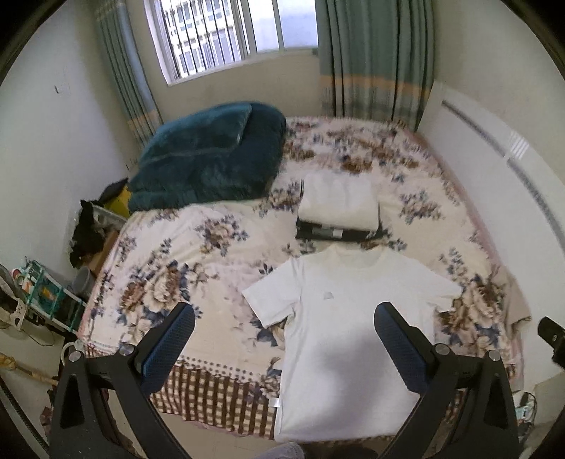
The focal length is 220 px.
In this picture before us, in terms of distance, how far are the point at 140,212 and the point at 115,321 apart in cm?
50.0

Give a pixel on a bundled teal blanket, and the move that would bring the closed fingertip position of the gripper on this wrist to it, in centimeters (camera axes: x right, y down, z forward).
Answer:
[212, 155], offset (-27.6, -33.8, 62.3)

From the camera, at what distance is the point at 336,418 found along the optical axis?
296mm

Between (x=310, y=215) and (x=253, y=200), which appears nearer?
(x=310, y=215)

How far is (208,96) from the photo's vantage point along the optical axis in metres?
1.22

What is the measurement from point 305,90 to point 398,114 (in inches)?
25.26

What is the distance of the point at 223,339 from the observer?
17.27 inches

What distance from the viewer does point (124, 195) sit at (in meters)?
1.14

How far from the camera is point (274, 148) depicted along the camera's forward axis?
0.78 metres

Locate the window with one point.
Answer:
(225, 31)

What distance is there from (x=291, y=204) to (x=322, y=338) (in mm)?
426

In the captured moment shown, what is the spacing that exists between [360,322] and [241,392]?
30.2 cm

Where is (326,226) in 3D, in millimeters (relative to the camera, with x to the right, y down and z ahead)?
(112, -24, 565)

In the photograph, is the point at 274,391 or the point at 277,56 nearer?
the point at 274,391

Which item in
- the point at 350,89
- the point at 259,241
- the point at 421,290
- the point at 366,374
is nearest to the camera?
the point at 366,374

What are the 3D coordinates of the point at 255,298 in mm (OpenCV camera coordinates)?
(-70, 150, 497)

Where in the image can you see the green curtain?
[123,74]

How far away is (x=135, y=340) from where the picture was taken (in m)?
0.43

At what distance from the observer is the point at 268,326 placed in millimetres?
455

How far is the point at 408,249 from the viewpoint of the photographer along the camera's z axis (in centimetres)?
53.3

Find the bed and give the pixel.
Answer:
(212, 254)
